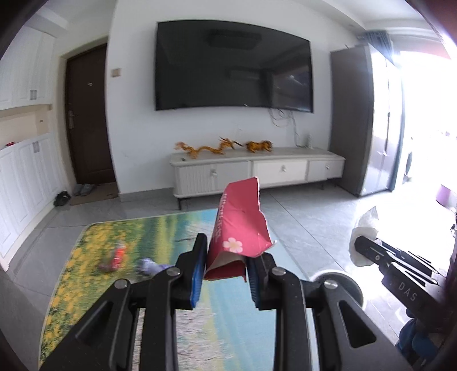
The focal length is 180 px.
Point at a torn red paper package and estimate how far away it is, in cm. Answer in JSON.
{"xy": [240, 228], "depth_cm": 10.6}
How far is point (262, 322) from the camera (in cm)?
22.8
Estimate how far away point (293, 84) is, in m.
1.42
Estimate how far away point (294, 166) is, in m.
1.54
